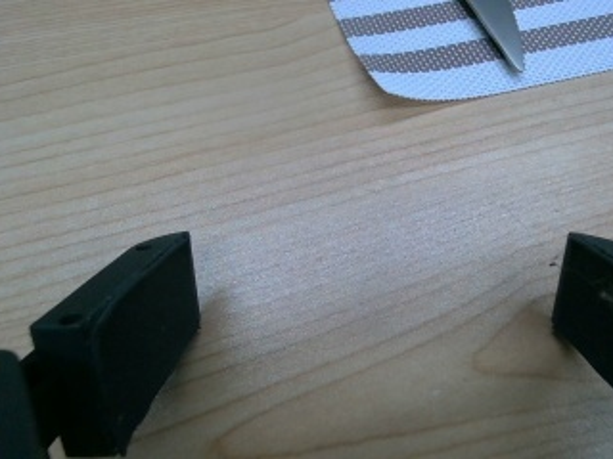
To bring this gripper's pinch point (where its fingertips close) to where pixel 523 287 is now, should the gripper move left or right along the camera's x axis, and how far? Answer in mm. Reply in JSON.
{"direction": "right", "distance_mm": 38}

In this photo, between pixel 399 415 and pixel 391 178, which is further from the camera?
pixel 391 178

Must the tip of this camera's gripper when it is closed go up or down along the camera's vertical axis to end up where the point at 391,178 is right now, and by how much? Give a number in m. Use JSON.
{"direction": "up", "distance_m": 0.022}

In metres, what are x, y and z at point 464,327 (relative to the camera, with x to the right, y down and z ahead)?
(0.039, 0.024, 0.100)

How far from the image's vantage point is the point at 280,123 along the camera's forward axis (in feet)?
0.430

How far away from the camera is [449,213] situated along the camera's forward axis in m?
0.114

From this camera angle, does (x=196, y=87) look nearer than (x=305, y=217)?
No

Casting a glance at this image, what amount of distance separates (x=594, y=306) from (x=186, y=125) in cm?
11.8

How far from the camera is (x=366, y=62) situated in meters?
0.138

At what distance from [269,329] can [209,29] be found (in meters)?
0.112

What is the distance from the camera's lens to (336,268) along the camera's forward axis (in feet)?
0.356

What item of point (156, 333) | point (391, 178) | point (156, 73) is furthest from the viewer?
point (156, 73)

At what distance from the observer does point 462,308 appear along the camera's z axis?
0.334 feet

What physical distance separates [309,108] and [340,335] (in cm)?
7.3

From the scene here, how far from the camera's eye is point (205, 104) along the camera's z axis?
136mm

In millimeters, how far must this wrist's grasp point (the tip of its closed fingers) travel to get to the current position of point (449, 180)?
33

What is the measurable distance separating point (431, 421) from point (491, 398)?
15mm

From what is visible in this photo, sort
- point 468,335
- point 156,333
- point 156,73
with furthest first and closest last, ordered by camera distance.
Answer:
1. point 156,73
2. point 468,335
3. point 156,333

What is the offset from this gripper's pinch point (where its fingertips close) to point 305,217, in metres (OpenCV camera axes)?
(-0.018, -0.011, 0.003)

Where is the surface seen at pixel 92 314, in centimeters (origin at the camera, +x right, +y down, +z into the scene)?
(-3.1, 1.2, 6.2)

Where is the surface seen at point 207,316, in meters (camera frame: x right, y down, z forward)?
(-0.024, 0.022, 0.105)

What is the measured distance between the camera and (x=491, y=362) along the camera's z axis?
0.313 ft

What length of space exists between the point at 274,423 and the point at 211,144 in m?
0.081

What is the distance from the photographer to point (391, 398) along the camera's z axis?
9.3 centimetres

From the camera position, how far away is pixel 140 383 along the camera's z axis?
0.072 m

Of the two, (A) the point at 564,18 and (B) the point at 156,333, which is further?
(A) the point at 564,18
